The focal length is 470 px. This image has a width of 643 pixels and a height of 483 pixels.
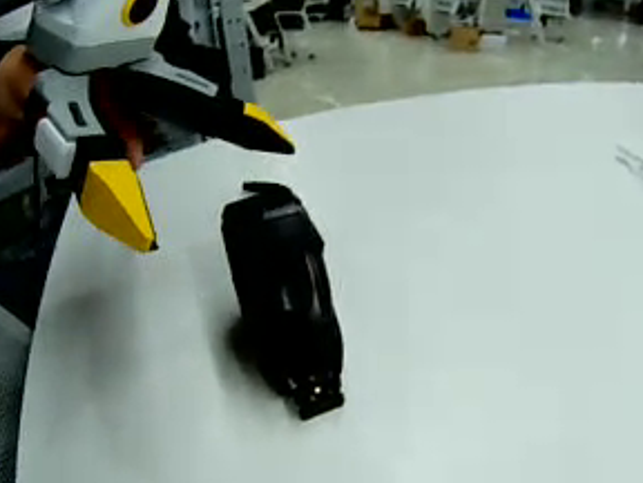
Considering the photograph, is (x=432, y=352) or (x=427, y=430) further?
(x=432, y=352)

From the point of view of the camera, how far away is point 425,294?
28.2 cm

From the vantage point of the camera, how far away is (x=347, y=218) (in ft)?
1.19

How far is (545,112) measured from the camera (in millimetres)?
538

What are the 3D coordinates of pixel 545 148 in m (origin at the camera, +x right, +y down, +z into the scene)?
(0.227, -0.103, 0.445)

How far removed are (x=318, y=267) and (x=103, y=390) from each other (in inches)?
5.86

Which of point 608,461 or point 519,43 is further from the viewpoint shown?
point 519,43

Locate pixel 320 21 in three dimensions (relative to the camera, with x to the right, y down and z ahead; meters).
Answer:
(-0.088, -2.546, 5.054)

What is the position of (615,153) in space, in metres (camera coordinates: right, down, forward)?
(0.310, -0.107, 0.435)

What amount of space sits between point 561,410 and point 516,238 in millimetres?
150

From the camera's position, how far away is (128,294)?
1.056 feet

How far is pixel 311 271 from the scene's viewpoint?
0.752ft

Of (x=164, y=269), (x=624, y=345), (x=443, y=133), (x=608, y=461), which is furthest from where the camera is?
(x=443, y=133)

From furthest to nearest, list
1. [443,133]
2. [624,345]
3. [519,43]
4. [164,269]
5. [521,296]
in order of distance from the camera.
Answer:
[519,43]
[443,133]
[164,269]
[521,296]
[624,345]

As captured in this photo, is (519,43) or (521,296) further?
(519,43)

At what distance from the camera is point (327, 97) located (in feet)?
9.60

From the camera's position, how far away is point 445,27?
3970 millimetres

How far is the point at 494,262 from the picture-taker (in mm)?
300

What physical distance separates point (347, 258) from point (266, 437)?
14.2cm

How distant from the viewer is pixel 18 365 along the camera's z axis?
1.039ft

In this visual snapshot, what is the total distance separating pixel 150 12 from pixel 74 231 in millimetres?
286

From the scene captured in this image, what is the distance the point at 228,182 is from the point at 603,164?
15.06 inches

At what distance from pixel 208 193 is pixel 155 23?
0.24 m
